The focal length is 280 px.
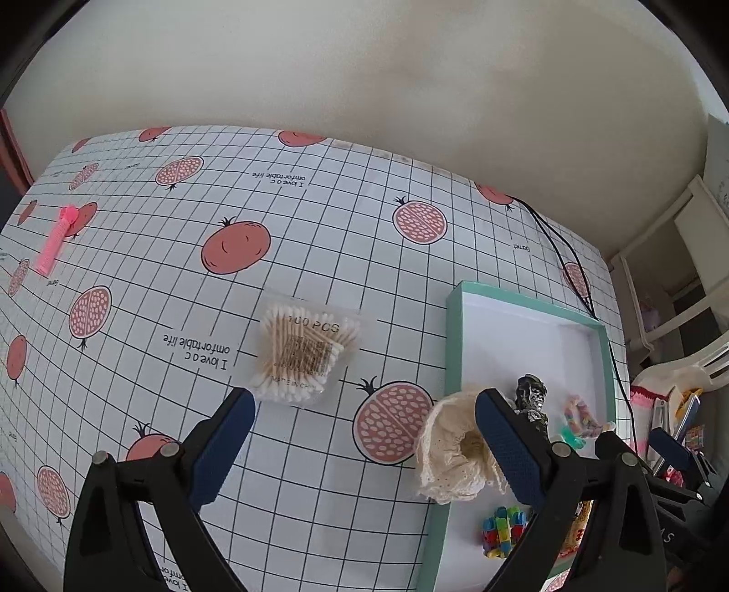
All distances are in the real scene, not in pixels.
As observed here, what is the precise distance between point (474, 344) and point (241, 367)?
0.671ft

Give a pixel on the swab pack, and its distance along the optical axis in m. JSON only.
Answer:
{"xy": [305, 352], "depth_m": 0.189}

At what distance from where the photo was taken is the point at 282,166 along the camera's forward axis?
0.998 ft

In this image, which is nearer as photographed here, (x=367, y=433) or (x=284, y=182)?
(x=367, y=433)

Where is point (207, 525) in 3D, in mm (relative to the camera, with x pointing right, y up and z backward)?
(-120, -165, -145)

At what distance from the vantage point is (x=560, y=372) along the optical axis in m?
0.252

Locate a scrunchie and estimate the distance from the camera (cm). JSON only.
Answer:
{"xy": [457, 449], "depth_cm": 16.4}

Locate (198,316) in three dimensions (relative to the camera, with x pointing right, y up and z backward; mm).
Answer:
(-143, -2, -214)

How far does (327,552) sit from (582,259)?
0.512 m

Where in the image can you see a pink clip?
(54, 241)

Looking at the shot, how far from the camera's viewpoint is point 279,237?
261 millimetres

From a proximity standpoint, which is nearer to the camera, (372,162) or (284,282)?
(284,282)

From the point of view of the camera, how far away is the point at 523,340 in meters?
0.258

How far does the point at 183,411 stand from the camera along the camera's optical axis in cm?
18.0

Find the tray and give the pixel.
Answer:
(523, 293)

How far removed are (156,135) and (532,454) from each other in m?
0.585

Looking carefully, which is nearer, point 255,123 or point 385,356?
point 385,356

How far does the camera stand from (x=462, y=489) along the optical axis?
0.150m

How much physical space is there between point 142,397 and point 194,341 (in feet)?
0.235

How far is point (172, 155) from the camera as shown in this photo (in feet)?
0.958

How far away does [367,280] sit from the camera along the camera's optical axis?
257 mm
